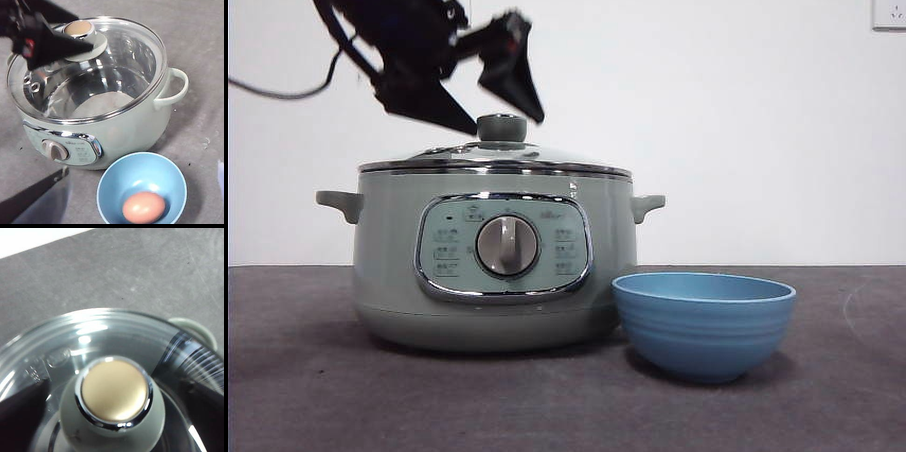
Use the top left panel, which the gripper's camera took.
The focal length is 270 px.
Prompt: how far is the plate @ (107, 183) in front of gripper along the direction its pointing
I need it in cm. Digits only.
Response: 21.5

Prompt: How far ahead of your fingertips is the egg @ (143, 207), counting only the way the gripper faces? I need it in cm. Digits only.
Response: 18.5

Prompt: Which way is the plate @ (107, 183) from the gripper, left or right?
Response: left

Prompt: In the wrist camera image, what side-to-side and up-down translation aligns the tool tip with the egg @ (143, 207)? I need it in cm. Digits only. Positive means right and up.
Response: -0.4, -16.8

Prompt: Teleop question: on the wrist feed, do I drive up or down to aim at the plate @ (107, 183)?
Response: down

